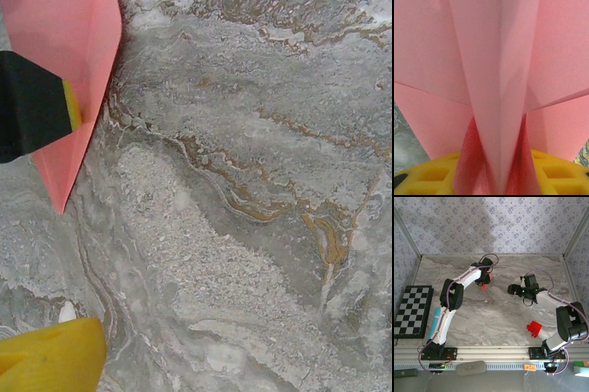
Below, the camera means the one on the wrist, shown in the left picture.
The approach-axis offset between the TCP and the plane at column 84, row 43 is 231 mm.
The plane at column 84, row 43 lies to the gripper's left.
